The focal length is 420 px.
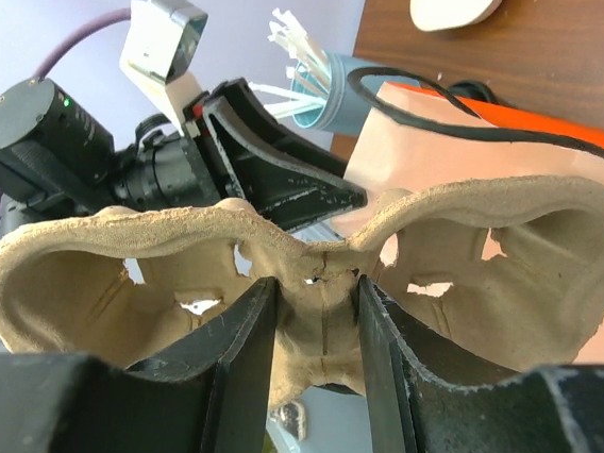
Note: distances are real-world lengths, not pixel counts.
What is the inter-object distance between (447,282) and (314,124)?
0.414m

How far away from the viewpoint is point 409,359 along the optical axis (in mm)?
76

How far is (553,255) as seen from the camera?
14.9cm

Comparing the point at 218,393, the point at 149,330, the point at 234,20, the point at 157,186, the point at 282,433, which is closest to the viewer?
the point at 218,393

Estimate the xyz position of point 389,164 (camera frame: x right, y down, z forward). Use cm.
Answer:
(6.0, -4.2, 28.3)

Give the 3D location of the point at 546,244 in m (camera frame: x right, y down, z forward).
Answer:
(0.090, 0.006, 0.150)

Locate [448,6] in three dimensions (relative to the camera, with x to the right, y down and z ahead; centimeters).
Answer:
(19.1, -28.7, 54.0)

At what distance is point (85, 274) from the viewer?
0.481 ft

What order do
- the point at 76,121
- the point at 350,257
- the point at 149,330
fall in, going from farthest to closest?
the point at 76,121 > the point at 149,330 > the point at 350,257

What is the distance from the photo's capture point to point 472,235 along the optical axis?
153mm

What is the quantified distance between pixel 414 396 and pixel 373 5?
2.440ft

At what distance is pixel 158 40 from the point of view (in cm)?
24.1

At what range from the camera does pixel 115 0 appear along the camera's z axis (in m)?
0.587

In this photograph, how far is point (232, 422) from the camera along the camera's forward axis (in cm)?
7.5

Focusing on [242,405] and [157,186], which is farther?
[157,186]

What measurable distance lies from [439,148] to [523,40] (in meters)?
0.281

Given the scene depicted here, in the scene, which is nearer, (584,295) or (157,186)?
(584,295)

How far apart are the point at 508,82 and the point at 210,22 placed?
17.50 inches

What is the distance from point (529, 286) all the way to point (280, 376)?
103 mm

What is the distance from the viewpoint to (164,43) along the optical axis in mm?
241

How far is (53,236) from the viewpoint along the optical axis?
12.2 cm

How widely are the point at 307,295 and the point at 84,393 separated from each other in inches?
4.23

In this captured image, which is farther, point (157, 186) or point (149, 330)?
point (157, 186)
